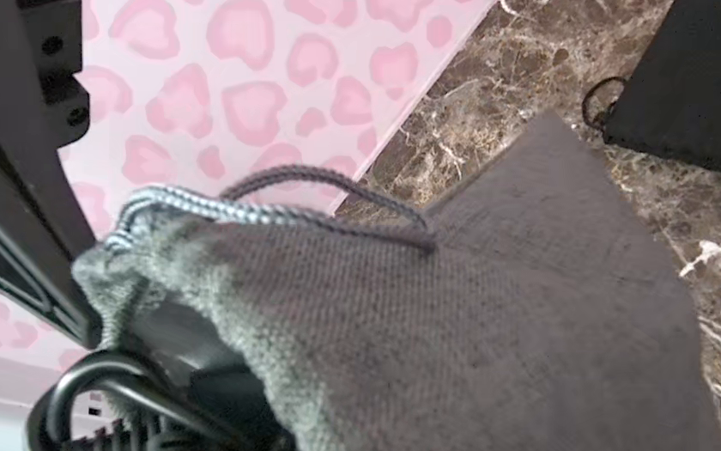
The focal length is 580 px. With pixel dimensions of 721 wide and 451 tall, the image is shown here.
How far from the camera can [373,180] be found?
2.126ft

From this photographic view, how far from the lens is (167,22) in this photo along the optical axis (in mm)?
604

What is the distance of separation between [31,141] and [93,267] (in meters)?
0.046

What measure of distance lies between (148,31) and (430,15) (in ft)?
1.030

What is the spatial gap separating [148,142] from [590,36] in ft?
1.496

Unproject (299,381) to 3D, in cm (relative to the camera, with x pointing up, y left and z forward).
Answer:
(-2.2, 0.9, 8.5)

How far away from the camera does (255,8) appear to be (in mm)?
630

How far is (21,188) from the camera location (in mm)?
135

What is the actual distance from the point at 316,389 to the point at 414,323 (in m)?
0.024

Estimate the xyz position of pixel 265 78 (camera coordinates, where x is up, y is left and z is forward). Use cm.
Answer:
(14.7, 10.4, 66.4)

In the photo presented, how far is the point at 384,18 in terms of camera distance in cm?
68.6

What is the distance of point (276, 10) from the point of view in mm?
638

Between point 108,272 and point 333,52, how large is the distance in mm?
602

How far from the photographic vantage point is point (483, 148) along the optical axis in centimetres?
55.0

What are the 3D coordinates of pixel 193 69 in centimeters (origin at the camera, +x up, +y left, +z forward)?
(14.8, 17.4, 63.2)

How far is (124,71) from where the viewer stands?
0.608 metres

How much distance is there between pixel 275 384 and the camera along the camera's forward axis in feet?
0.278
